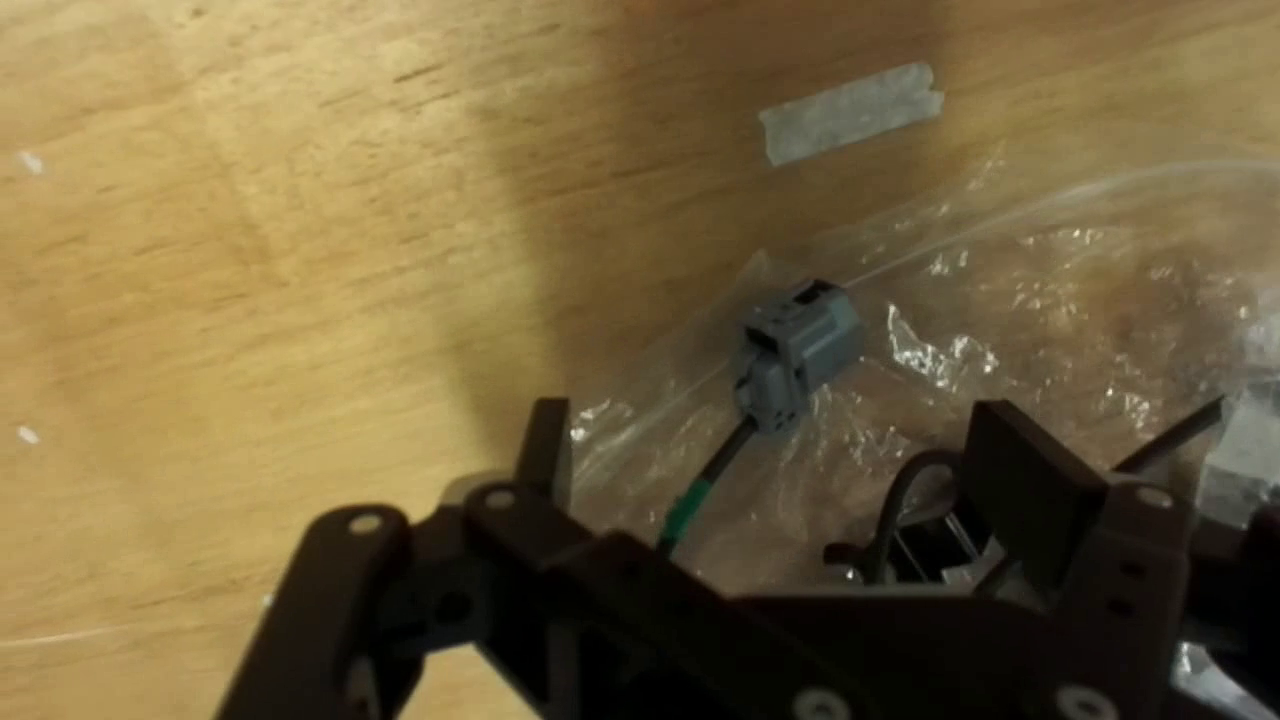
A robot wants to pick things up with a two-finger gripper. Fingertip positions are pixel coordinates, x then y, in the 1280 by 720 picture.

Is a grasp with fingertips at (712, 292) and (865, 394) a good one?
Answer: Yes

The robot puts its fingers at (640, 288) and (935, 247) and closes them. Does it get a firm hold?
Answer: No

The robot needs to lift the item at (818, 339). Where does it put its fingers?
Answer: [[699, 273], [838, 457]]

